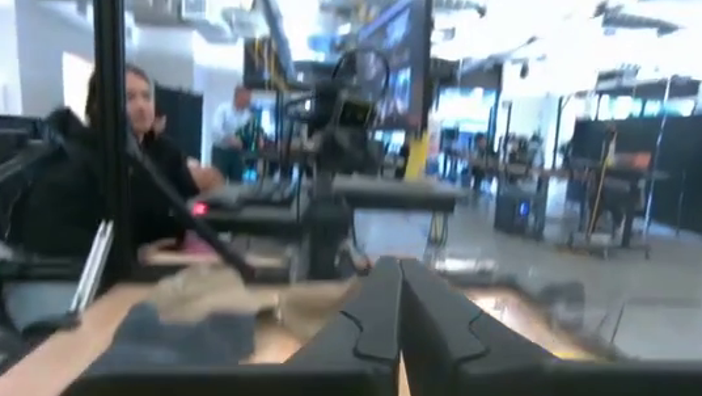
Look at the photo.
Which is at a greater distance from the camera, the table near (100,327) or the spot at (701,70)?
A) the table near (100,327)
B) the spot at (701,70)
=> B
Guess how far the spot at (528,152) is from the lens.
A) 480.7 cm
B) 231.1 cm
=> A
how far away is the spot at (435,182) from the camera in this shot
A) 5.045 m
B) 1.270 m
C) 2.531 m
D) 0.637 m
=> B
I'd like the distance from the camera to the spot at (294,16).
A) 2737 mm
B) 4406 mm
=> B
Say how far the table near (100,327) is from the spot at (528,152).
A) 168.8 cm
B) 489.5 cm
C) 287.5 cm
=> B
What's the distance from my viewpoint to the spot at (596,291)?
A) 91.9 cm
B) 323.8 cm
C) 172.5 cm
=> B
